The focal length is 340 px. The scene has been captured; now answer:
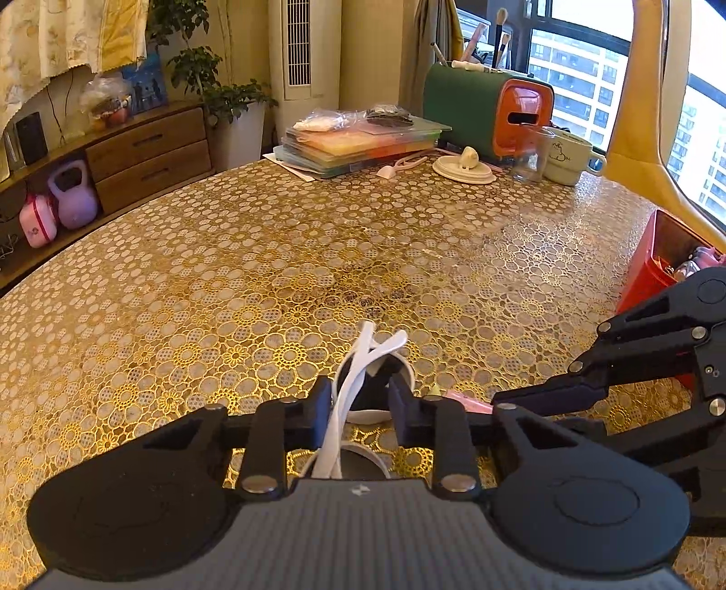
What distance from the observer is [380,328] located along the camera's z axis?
21.4 centimetres

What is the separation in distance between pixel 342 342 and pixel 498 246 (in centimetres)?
17.8

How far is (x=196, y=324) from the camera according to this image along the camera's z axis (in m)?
0.212

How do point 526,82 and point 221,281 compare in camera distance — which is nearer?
point 221,281

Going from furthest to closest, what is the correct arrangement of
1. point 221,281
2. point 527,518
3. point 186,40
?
point 186,40 > point 221,281 > point 527,518

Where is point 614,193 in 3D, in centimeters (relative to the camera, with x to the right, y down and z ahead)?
(44.8, -19.2, 44.8)

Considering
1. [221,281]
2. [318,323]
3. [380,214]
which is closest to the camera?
[318,323]

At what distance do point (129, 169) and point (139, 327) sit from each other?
1.192 meters

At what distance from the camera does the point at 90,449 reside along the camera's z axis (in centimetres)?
13.6

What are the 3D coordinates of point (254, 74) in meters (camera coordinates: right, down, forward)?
(-0.501, -1.094, 1.309)

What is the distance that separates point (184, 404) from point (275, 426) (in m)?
0.114

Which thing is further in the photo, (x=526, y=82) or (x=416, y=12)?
(x=416, y=12)

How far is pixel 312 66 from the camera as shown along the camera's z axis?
4.146 ft

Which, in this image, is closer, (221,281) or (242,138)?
(221,281)

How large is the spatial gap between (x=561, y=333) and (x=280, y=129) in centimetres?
165.0

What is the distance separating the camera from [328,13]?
3.752 ft

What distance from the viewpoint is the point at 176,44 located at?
3.302 feet

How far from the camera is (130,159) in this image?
98.8cm

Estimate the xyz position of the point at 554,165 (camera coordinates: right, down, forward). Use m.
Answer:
(0.295, -0.206, 0.421)

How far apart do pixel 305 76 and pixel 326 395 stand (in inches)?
63.46

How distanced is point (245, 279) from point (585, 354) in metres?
0.228

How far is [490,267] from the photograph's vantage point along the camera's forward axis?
265mm

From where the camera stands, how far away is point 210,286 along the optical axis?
242 mm
